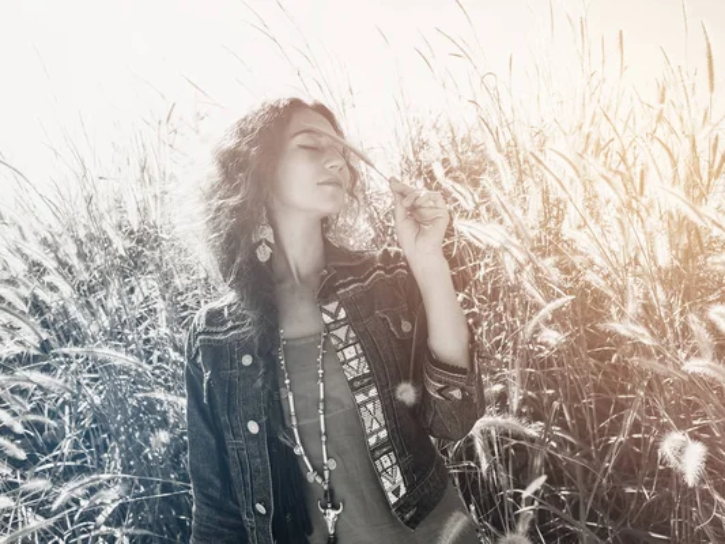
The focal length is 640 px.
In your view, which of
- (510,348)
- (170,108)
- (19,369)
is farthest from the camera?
(170,108)

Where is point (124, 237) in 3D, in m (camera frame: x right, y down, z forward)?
(-0.81, -0.12, 2.19)

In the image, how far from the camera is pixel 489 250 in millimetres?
1434

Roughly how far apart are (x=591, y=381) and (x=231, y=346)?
668 millimetres

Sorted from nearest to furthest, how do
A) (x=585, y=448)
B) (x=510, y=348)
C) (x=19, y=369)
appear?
(x=585, y=448) → (x=510, y=348) → (x=19, y=369)

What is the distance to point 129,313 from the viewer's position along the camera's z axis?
5.94 ft

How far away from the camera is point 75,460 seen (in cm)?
180

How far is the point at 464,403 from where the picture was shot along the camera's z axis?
1.08 metres

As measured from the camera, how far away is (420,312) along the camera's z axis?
46.1 inches

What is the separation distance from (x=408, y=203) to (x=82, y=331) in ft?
4.09

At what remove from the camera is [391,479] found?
3.52 feet

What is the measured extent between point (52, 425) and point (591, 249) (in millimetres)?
1467

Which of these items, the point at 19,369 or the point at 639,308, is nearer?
the point at 639,308

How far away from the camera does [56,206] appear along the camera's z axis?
2.10 metres

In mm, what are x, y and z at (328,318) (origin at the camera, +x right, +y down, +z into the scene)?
(-62, 85, 1172)

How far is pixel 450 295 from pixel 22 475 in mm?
1482

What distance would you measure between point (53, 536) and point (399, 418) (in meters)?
1.08

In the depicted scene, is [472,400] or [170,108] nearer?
[472,400]

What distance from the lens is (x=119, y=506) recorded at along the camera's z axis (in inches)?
62.9

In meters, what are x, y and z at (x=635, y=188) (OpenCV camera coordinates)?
(0.48, -0.15, 1.14)

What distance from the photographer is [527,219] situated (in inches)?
50.3

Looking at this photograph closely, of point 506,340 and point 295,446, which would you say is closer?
point 295,446

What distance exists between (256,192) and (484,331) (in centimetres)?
58
